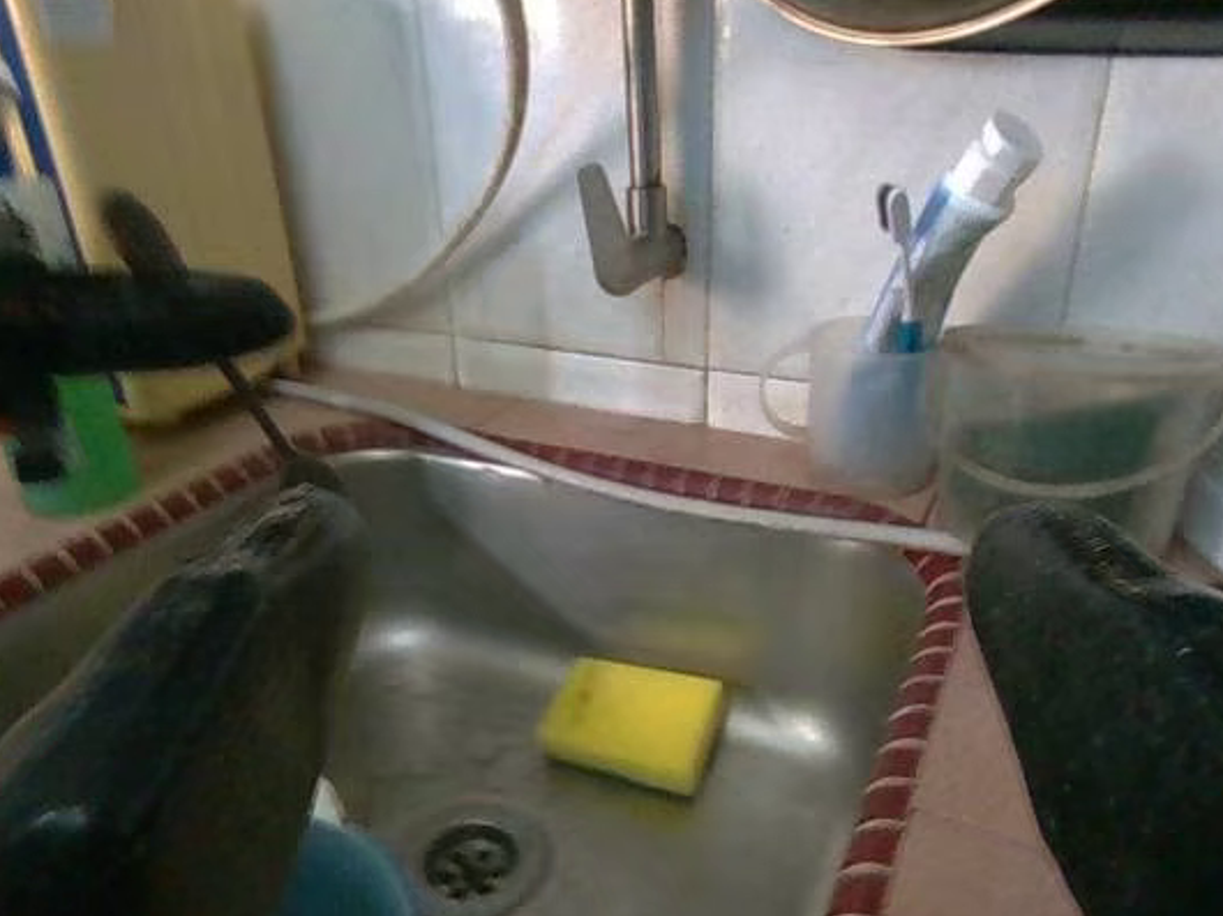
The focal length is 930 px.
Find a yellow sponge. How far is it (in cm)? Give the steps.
Location: (642, 725)
Edge pixels: (558, 695), (712, 742)
Size in pixels = √((712 − 558)² + (742 − 695)²) = 161 px
Physical size ≈ 9.7 cm
Distance from the camera = focal length × physical size / size in pixels = 930 × 9.7 / 161 = 56.0 cm
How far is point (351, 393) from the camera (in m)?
0.666
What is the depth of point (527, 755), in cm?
56.2
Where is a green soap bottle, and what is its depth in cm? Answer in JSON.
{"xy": [98, 478], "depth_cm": 50.9}
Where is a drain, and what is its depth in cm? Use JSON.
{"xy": [478, 857], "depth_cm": 50.2}
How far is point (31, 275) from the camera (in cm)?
27.8
